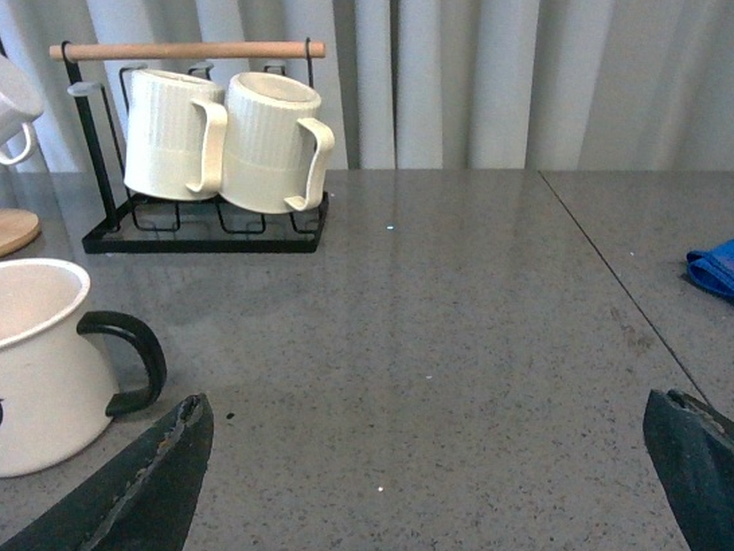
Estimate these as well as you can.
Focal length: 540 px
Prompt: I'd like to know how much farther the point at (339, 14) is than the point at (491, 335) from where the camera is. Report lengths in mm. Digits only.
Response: 268

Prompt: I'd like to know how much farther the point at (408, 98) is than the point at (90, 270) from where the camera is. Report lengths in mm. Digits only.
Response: 203

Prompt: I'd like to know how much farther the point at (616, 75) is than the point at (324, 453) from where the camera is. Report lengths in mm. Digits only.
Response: 397

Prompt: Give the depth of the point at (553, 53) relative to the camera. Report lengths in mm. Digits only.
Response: 677

